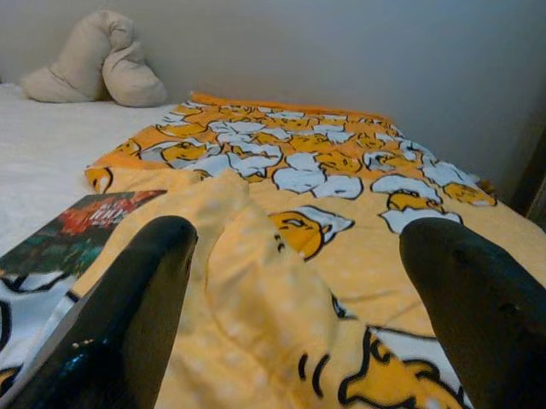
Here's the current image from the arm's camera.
Distance of the blanket at <298, 169> from camera < 32 cm?
No
What's the straight distance from point <73, 278> over to point <16, 226>? (Unit: centimeters) Leave out the unit.
24.6
Depth reading at point <16, 226>? (Unit: centimeters) Leave out the unit.
47.7
Give the 3D distance separating point <278, 112> and the blanket at <298, 169>. (Unit: centimeters) Leave out the unit.
57.0
Would point <261, 302> be farther from the viewpoint than point <510, 293>?
Yes
From this vantage point, how far off is point <135, 63>? (Unit: centimeters) Leave out the unit.
122.9
